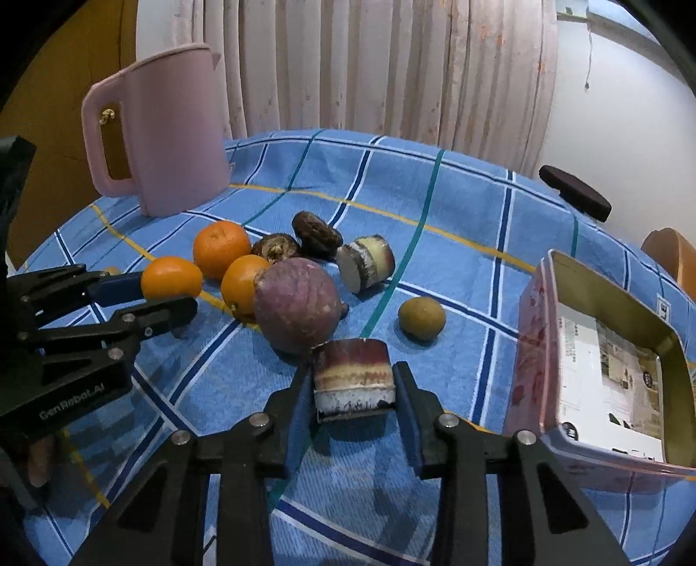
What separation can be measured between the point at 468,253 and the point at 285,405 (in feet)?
0.640

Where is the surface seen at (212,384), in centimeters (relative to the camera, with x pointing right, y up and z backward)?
(-7.7, -4.6, -12.8)

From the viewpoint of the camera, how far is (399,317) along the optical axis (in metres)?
0.160

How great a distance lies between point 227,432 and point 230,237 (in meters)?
0.143

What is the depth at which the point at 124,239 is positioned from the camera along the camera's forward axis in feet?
0.756

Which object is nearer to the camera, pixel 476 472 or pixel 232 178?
pixel 476 472

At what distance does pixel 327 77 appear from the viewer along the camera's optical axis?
0.726m

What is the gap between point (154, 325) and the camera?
104mm

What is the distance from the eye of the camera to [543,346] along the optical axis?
0.113m

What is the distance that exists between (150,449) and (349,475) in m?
0.108

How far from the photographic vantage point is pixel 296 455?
0.071 m

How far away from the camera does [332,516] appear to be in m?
0.088

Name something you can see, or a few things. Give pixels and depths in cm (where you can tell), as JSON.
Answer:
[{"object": "pink jug", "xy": [160, 139], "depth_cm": 20.0}, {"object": "open tin box", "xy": [609, 361]}, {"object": "small green-brown fruit", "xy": [422, 318], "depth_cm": 14.8}]

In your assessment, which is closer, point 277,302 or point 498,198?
point 277,302

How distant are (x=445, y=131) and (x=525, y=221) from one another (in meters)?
1.218

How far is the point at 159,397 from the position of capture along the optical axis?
0.389 feet

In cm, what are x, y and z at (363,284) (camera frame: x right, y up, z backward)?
(0.8, 1.0, -17.0)

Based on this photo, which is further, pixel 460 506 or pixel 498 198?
pixel 498 198
